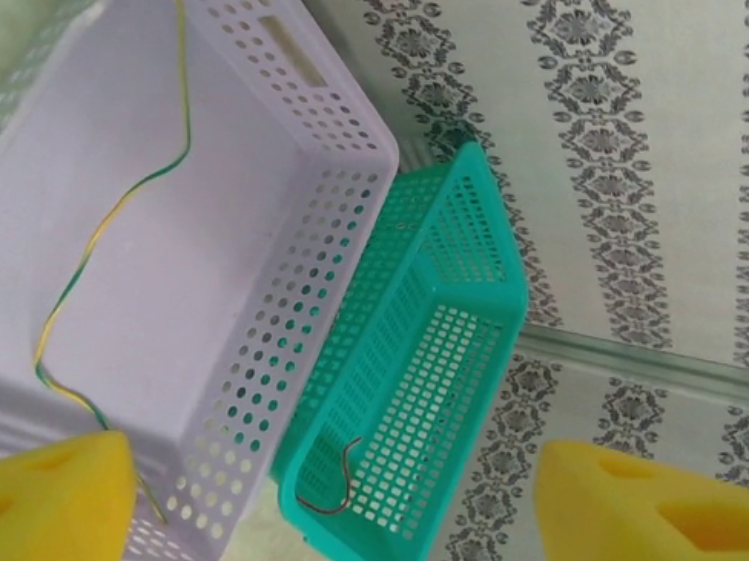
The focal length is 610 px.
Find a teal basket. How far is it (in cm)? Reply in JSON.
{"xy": [413, 359], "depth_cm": 68.3}
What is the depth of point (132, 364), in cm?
40.7
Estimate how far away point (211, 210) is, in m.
0.443
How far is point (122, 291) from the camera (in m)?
0.393
